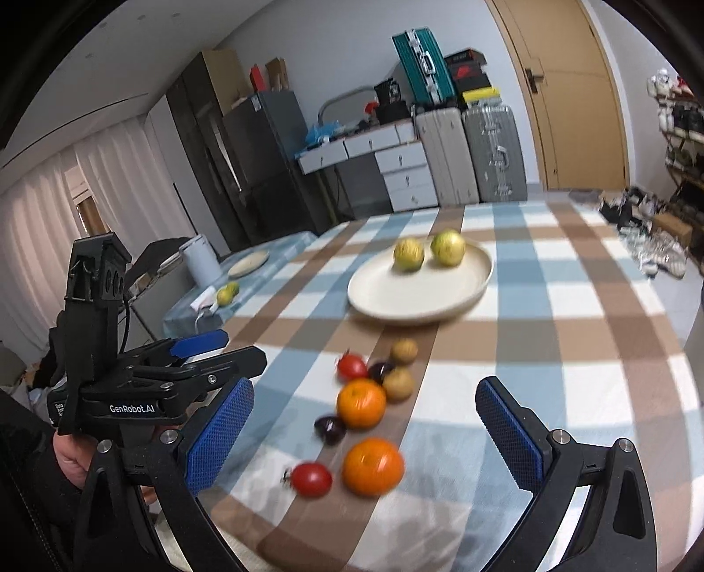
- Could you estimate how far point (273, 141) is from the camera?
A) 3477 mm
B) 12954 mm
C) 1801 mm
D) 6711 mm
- C
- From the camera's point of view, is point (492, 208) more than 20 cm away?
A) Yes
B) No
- A
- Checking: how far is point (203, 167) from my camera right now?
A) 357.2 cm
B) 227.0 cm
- B
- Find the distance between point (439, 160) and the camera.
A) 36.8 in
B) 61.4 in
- B
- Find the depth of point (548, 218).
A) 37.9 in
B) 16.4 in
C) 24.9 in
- B
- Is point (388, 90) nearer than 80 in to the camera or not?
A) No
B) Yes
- B
